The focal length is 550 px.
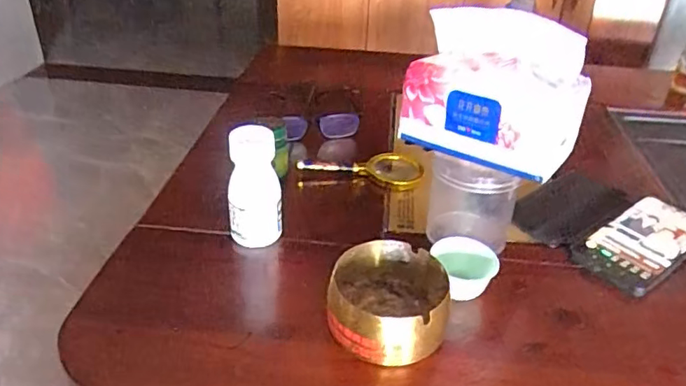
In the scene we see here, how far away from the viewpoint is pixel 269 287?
0.499m

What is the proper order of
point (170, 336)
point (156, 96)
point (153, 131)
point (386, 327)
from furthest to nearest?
1. point (156, 96)
2. point (153, 131)
3. point (170, 336)
4. point (386, 327)

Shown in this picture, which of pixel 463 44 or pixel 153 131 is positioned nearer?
pixel 463 44

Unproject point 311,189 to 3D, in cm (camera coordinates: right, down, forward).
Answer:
(-3.8, -0.5, 67.1)

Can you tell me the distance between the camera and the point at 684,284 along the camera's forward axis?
52.2 centimetres

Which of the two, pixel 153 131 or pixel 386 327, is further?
pixel 153 131

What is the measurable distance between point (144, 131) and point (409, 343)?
6.171ft

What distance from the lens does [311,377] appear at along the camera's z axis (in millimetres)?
414

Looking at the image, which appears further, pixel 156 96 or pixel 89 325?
pixel 156 96

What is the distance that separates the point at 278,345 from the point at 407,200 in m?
0.269

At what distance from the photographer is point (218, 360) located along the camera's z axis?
427 millimetres

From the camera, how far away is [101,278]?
1.667 ft

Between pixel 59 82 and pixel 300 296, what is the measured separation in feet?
7.740

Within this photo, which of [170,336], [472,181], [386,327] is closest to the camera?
[386,327]

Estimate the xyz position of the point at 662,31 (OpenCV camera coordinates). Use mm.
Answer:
(1390, -702, 2370)

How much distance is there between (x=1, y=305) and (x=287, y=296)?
1.227 metres

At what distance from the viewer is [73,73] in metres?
2.457

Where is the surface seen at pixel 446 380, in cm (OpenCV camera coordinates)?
(7.9, 14.3, 42.1)

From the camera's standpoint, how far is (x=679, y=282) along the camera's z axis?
0.525 metres

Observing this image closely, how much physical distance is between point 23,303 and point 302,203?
3.427 ft

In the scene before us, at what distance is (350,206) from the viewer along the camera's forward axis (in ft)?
2.192

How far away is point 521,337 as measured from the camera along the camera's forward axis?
1.507 feet

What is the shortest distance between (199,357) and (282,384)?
7.1 centimetres
